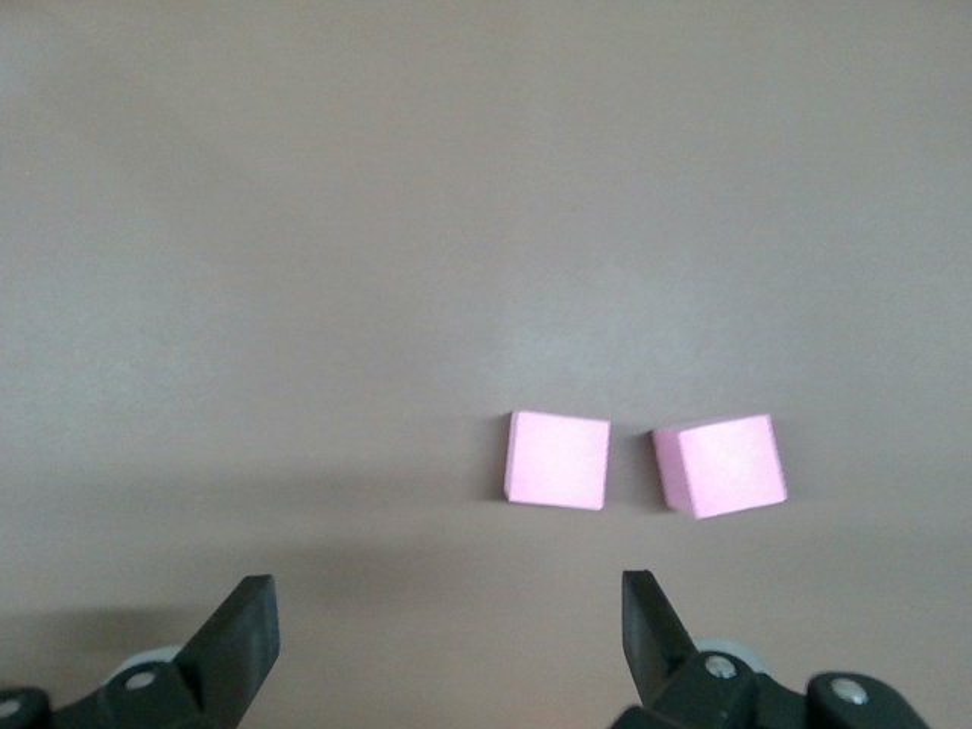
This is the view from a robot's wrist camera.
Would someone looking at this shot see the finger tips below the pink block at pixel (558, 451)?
Yes.
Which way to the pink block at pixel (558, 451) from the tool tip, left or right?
Right.
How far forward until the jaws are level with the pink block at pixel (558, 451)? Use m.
0.224 m.
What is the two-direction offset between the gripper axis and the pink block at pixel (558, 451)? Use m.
Right 0.058 m / down 0.022 m.
